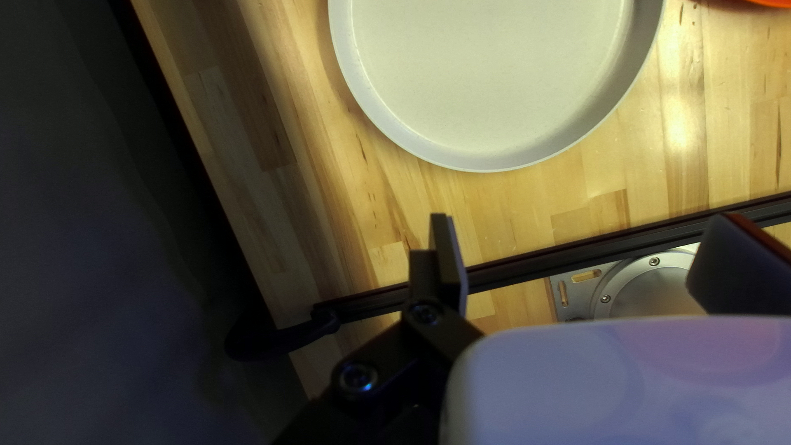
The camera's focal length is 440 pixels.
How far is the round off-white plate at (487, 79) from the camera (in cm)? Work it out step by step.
True span ~ 22.4 cm
Edge pixels: (348, 85), (630, 85)
Span in the image = 630 - 348 = 282 px
Depth = focal length * true span / span in the image = 440 * 22.4 / 282 = 35.0 cm
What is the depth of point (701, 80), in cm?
35.9
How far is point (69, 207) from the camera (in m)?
0.371
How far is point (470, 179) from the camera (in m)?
0.396
